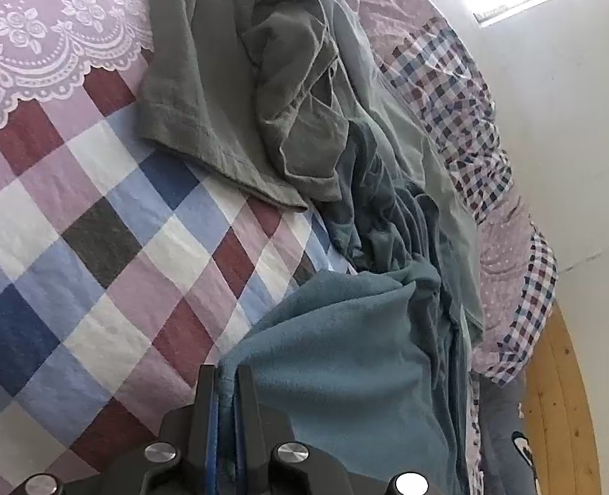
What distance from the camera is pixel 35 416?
88mm

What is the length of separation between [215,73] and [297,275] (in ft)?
0.424

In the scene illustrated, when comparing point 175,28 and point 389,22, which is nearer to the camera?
point 175,28

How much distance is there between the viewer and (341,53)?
582 mm

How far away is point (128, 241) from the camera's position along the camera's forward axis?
13.3 centimetres

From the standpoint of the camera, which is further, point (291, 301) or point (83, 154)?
point (291, 301)

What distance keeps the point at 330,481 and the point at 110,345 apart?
87mm

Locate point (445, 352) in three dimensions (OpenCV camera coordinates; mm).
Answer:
(218, 150, 536)

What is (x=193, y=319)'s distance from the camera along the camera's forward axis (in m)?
0.150

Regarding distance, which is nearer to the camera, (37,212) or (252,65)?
(37,212)

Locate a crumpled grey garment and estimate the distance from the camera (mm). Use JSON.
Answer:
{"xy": [247, 78], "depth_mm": 232}

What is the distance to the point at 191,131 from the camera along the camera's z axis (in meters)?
0.166

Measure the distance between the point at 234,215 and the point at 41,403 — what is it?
0.414 feet

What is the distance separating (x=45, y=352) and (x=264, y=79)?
8.17 inches

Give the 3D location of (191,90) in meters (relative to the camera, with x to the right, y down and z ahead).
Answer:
(-0.052, -0.078, 0.171)

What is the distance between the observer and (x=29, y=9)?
0.373 feet

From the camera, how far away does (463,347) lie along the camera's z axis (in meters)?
0.624

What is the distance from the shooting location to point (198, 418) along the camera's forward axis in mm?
89
